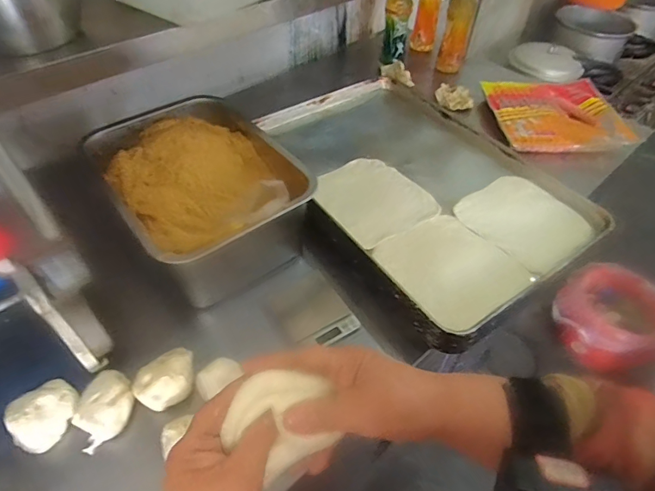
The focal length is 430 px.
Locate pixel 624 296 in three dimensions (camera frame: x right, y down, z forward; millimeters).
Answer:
(942, 161, 1357)

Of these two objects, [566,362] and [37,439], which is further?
[566,362]

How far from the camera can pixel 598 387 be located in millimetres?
303

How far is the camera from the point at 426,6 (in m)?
1.19

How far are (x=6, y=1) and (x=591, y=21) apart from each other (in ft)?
6.65

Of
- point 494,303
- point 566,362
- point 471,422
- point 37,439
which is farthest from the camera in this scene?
point 566,362

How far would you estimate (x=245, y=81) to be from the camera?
1.13 m

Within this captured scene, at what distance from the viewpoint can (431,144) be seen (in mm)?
878

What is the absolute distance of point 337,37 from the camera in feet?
4.13

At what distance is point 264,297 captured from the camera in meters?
0.63

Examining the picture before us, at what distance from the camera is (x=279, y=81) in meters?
1.10

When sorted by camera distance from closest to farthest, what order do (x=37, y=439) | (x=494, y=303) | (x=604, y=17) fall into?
(x=37, y=439) < (x=494, y=303) < (x=604, y=17)

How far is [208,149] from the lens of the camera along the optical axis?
72.1cm

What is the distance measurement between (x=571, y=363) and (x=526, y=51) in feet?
4.00

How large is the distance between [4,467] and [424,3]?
4.359 ft

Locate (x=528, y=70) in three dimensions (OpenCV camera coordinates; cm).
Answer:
(81.4, -70.8, 173.4)

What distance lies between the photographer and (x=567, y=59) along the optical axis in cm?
164.7

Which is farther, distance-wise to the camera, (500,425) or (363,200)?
(363,200)

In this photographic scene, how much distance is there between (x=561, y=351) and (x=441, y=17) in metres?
1.17

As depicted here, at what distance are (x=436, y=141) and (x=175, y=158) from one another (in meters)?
0.51

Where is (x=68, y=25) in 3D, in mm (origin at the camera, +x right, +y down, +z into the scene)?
(-367, -312, 607)

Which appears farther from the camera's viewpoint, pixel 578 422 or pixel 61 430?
pixel 61 430

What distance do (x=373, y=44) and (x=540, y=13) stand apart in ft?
3.72
